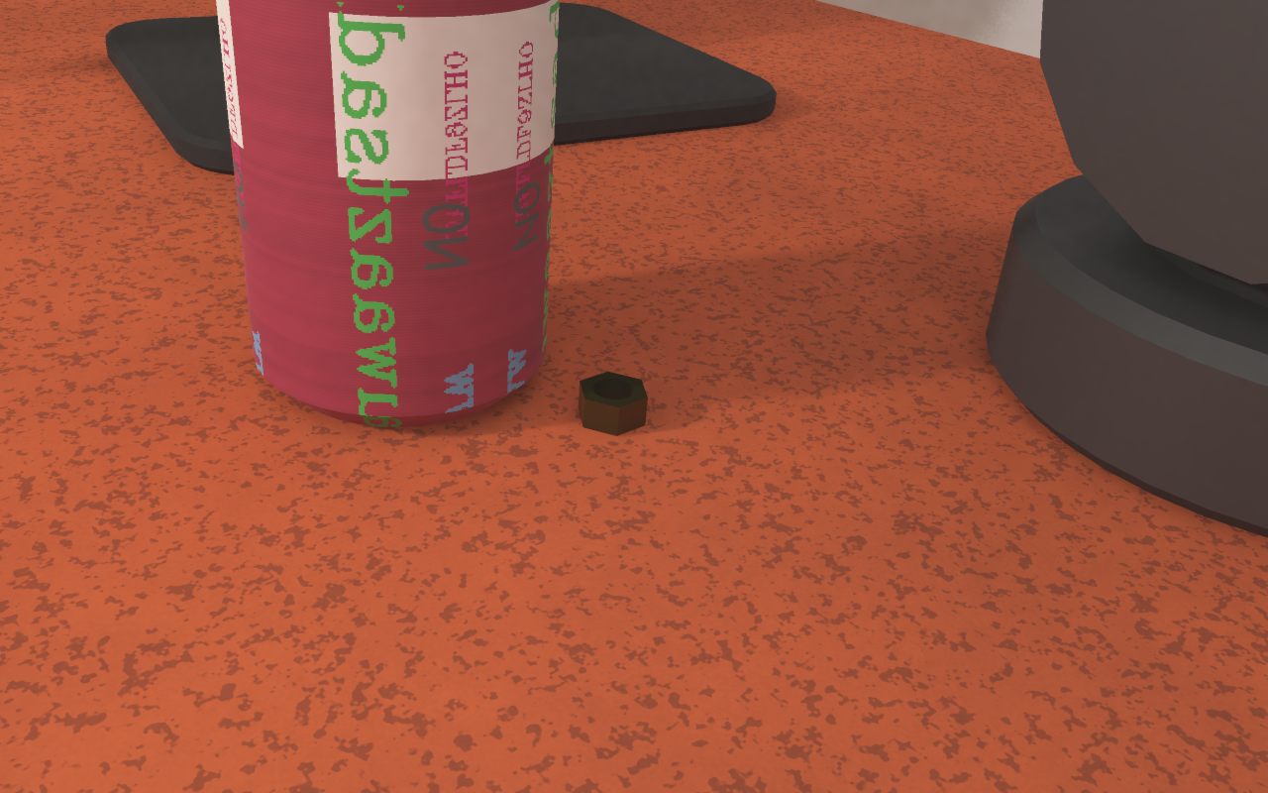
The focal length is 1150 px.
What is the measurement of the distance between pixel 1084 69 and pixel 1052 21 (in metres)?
0.012

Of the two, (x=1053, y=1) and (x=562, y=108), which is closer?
(x=1053, y=1)

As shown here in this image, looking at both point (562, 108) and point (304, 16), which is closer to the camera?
point (304, 16)

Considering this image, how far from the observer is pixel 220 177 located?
0.338m

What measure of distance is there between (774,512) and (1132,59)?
108 millimetres

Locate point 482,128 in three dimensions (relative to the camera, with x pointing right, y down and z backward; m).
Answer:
(-0.026, -0.046, -0.197)

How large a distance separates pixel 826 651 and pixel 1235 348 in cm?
9.5

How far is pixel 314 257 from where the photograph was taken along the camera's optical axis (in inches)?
8.01

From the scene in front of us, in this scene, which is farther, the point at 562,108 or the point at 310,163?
the point at 562,108

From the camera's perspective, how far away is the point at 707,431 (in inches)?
9.19

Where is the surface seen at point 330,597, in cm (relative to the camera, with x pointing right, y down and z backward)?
(-4.8, 3.2, -18.2)

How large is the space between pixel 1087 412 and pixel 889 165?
0.186 m

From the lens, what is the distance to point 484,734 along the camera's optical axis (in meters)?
0.159

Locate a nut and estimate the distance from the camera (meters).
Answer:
(612, 403), 0.227 meters

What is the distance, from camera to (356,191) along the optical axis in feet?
0.642

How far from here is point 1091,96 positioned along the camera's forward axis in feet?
0.734

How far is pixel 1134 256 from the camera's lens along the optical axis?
23.9cm

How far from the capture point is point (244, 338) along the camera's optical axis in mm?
253
